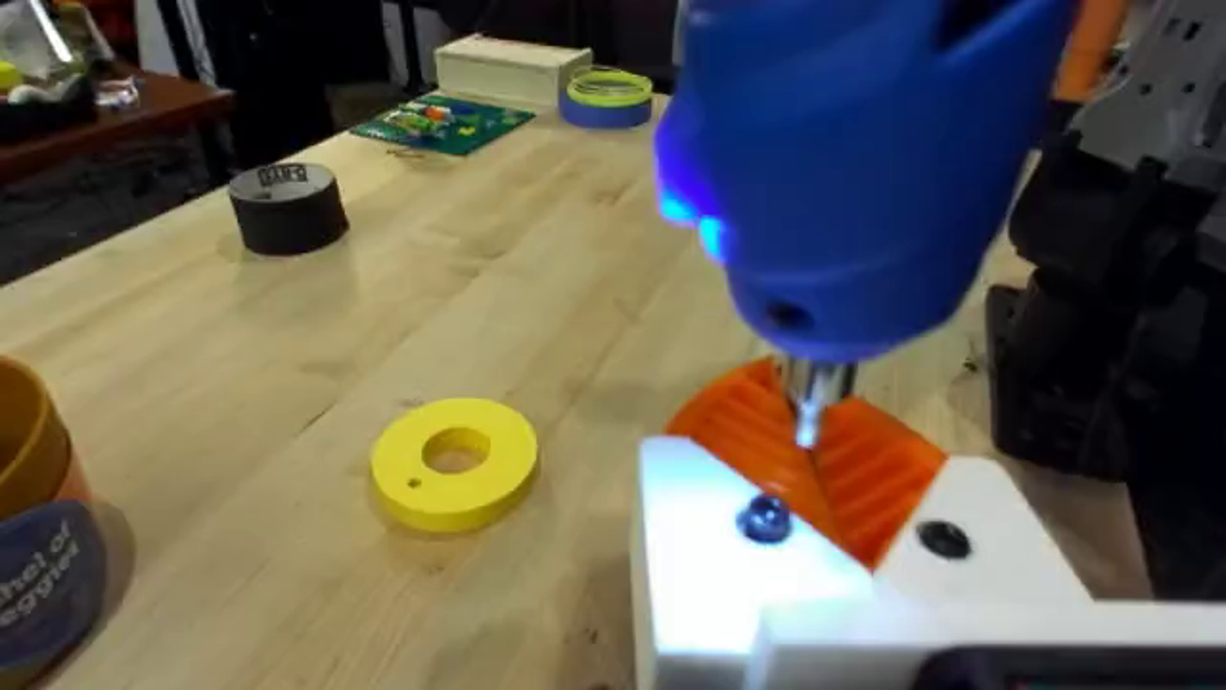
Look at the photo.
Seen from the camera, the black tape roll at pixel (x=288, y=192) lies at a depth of 59 cm.
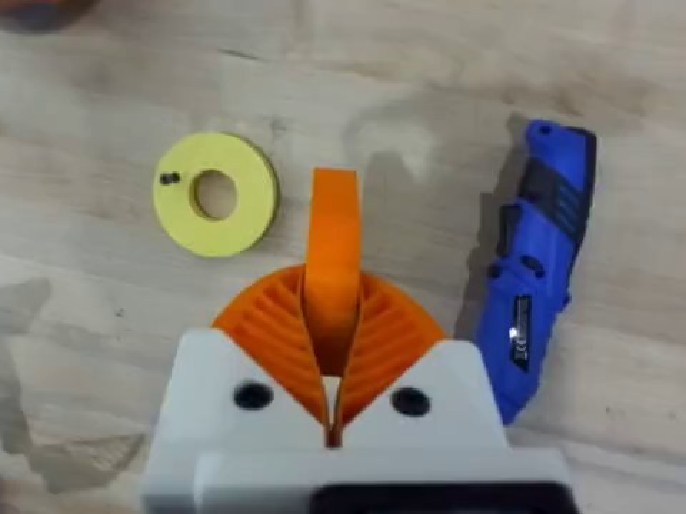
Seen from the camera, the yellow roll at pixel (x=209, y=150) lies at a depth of 37 cm.
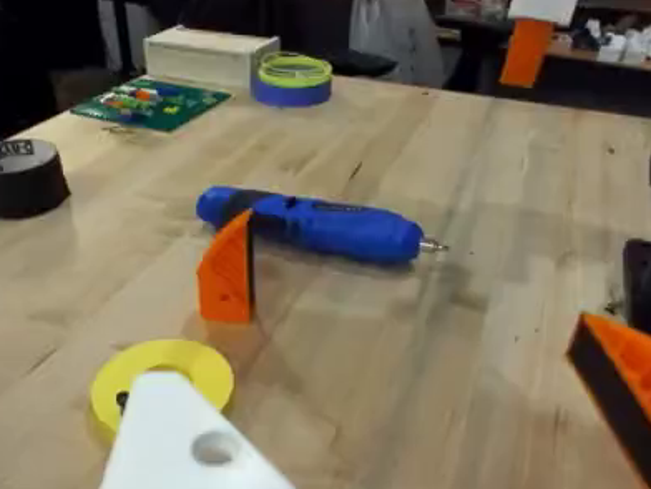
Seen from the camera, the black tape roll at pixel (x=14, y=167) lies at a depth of 59 cm.
